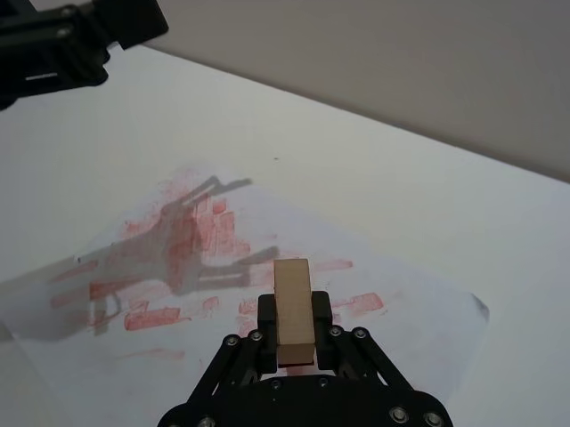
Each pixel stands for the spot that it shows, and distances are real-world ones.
Input: How far is the spot at pixel (359,302) to the spot at pixel (552,198)?
Output: 16.8 cm
Input: Can you tell me whether the spot at pixel (132,362) or the spot at pixel (190,28) is closer to the camera?
Output: the spot at pixel (132,362)
Input: Work out how far the spot at pixel (190,28) is from the spot at pixel (73,165).
Output: 21.0 cm
